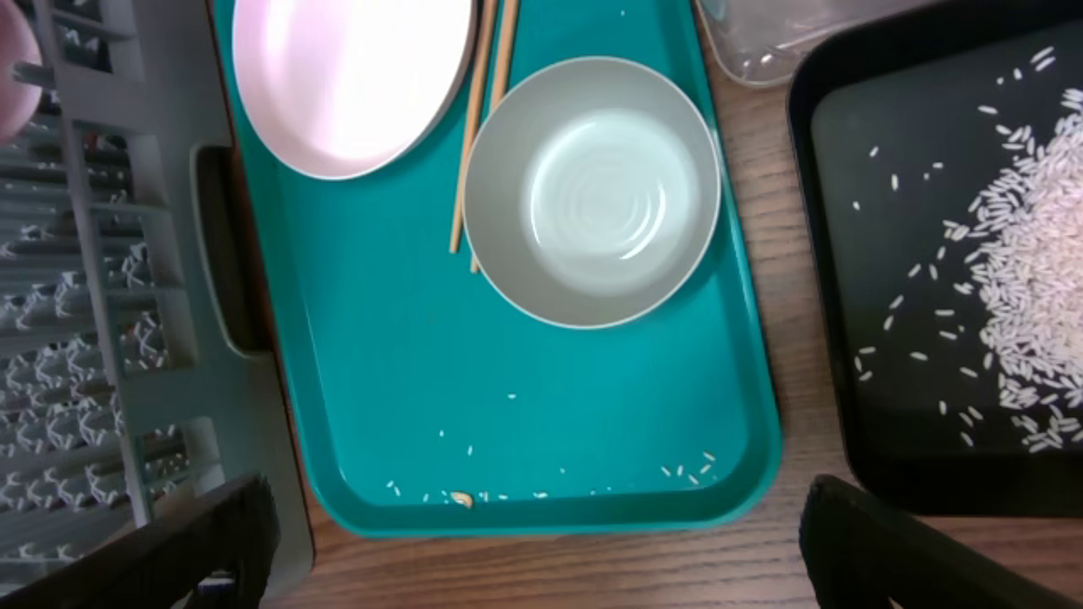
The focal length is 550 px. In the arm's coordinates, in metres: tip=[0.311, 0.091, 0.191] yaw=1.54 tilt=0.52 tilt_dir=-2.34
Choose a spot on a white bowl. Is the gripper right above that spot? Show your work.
White bowl: pixel (596, 168)
Spot straight below the gripper: (692, 342)
Gap right in the picture ≈ -0.051 m
Gap up in the picture ≈ 0.087 m
Picture right, in the arm's axes = (cos(yaw), sin(yaw)) = (cos(1.54), sin(1.54)) = (0.031, 1.000)
Picture up, in the arm's axes = (-sin(yaw), cos(yaw)) = (-1.000, 0.031)
Move = gap right × picture right + gap up × picture up = -0.051 × (0.031, 1.000) + 0.087 × (-1.000, 0.031) = (-0.089, -0.048) m
Goal = tip + move = (0.311, 0.091) + (-0.089, -0.048) = (0.222, 0.043) m
Length of the move = √((-0.089)² + (-0.048)²) = 0.101 m
Lined up (within 0.02 m)? 0.101 ≥ 0.02, so no
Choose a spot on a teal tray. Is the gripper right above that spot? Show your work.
Teal tray: pixel (479, 403)
Spot straight below the gripper: (692, 342)
Gap right in the picture ≈ -0.122 m
Gap up in the picture ≈ -0.046 m
Picture right, in the arm's axes = (cos(yaw), sin(yaw)) = (cos(1.54), sin(1.54)) = (0.031, 1.000)
Picture up, in the arm's axes = (-sin(yaw), cos(yaw)) = (-1.000, 0.031)
Move = gap right × picture right + gap up × picture up = -0.122 × (0.031, 1.000) + (-0.046) × (-1.000, 0.031) = (0.042, -0.123) m
Goal = tip + move = (0.311, 0.091) + (0.042, -0.123) = (0.353, -0.032) m
Length of the move = √(0.042² + (-0.123)²) = 0.130 m
Lined up (within 0.02 m)? 0.130 ≥ 0.02, so no
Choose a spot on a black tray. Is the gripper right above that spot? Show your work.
Black tray: pixel (897, 82)
Spot straight below the gripper: (692, 342)
Gap right in the picture ≈ 0.081 m
Gap up in the picture ≈ 0.118 m
Picture right, in the arm's axes = (cos(yaw), sin(yaw)) = (cos(1.54), sin(1.54)) = (0.031, 1.000)
Picture up, in the arm's axes = (-sin(yaw), cos(yaw)) = (-1.000, 0.031)
Move = gap right × picture right + gap up × picture up = 0.081 × (0.031, 1.000) + 0.118 × (-1.000, 0.031) = (-0.115, 0.085) m
Goal = tip + move = (0.311, 0.091) + (-0.115, 0.085) = (0.196, 0.176) m
Length of the move = √((-0.115)² + 0.085²) = 0.143 m
Lined up (within 0.02 m)? 0.143 ≥ 0.02, so no
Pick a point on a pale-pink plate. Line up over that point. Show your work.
Pale-pink plate: pixel (351, 65)
Spot straight below the gripper: (692, 342)
Gap right in the picture ≈ -0.216 m
Gap up in the picture ≈ 0.161 m
Picture right, in the arm's axes = (cos(yaw), sin(yaw)) = (cos(1.54), sin(1.54)) = (0.031, 1.000)
Picture up, in the arm's axes = (-sin(yaw), cos(yaw)) = (-1.000, 0.031)
Move = gap right × picture right + gap up × picture up = -0.216 × (0.031, 1.000) + 0.161 × (-1.000, 0.031) = (-0.168, -0.211) m
Goal = tip + move = (0.311, 0.091) + (-0.168, -0.211) = (0.143, -0.120) m
Length of the move = √((-0.168)² + (-0.211)²) = 0.270 m
Lined up before the move (within 0.02 m)? 0.270 ≥ 0.02, so no
